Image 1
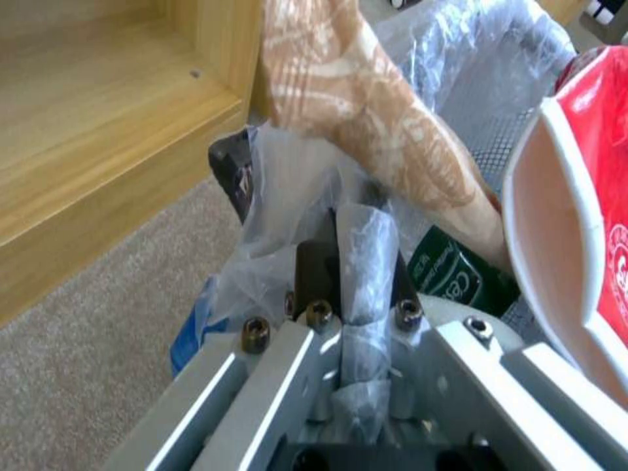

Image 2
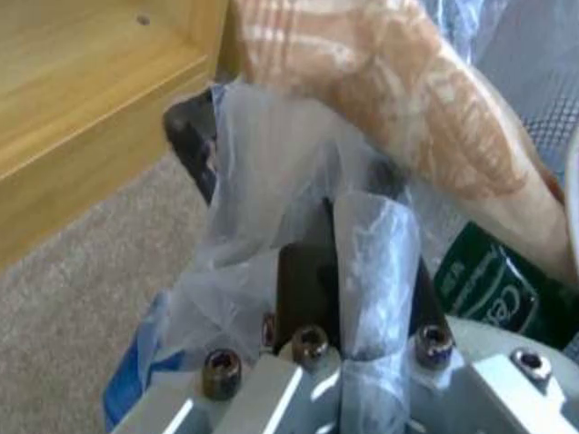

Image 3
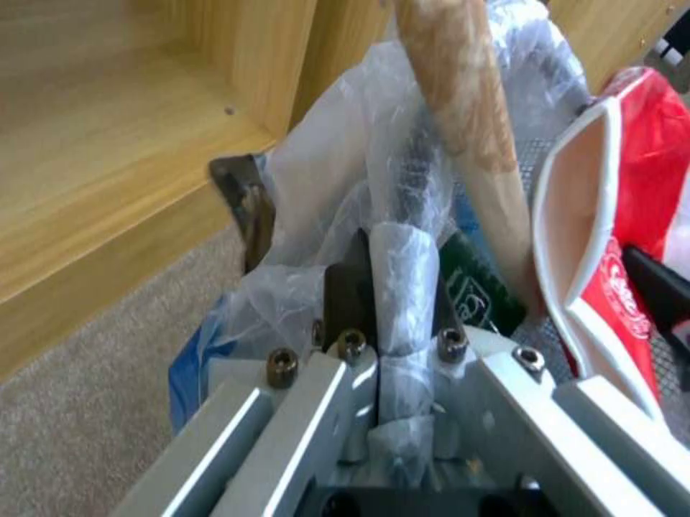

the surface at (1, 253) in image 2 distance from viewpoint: 39.0cm
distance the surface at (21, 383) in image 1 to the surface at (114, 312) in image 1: 9.2cm
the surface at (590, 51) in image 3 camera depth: 87.8cm
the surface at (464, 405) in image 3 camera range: 9.2cm
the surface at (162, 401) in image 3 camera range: 38.2cm
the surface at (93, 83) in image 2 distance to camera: 42.2cm
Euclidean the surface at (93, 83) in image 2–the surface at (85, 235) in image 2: 11.2cm
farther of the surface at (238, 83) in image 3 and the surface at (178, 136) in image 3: The surface at (238, 83) in image 3
